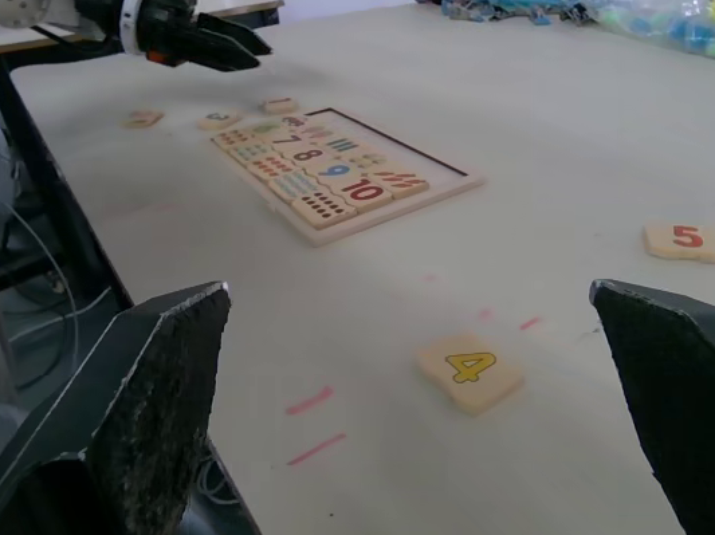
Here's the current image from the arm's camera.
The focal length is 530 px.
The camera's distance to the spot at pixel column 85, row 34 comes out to 0.459 m.
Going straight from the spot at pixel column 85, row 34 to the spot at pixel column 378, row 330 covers 0.410 m.
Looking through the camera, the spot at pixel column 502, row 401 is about 0.198 m away.
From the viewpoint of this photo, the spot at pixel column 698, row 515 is 0.072 m away.
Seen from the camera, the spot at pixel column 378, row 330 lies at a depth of 0.235 m.
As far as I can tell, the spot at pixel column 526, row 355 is 0.216 m from the camera.
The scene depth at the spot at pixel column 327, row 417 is 0.198 m.
